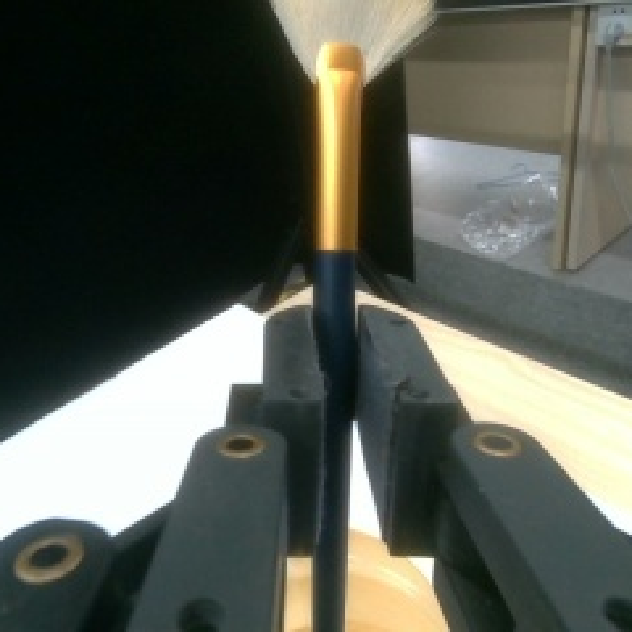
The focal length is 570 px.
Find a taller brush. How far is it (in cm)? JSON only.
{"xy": [377, 25], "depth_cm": 8.3}
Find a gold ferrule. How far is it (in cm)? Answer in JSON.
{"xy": [338, 59], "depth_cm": 8.0}
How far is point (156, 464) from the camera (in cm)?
34.2
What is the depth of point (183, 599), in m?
0.05
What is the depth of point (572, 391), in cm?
36.1
